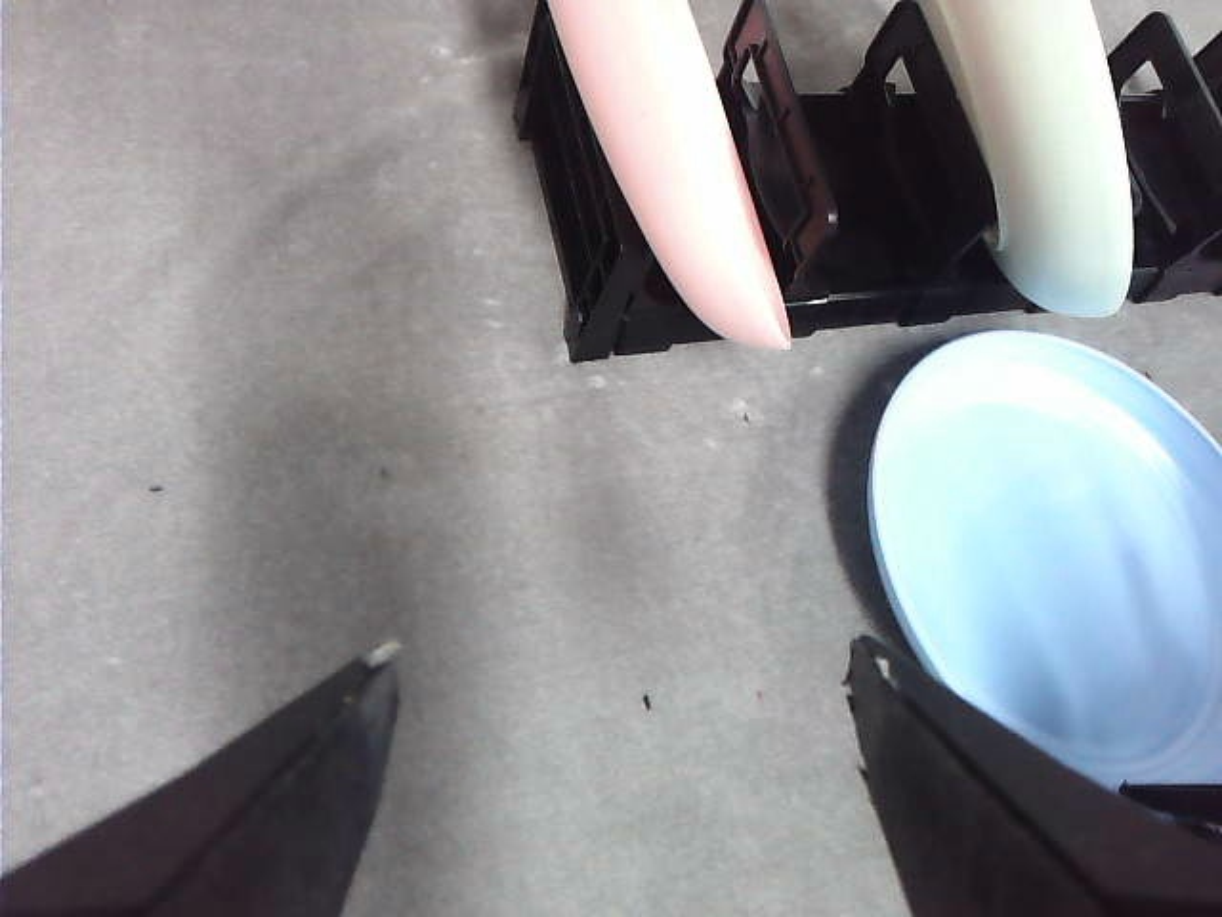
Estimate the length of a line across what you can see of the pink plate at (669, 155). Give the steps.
True size ≈ 3.5 cm
Opposite edges: (620, 190), (736, 150)
Size in pixels = √((736 − 620)² + (190 − 150)²) = 123 px
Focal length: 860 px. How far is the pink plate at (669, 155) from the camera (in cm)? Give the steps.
Depth = focal length × true size ÷ size in pixels = 860 × 3.5 ÷ 123 = 24.5 cm
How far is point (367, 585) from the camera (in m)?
0.300
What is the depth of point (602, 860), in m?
0.289
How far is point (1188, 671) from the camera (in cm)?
37.2
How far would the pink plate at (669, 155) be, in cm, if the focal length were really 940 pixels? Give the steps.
Depth = focal length × true size ÷ size in pixels = 940 × 3.5 ÷ 123 = 26.7 cm
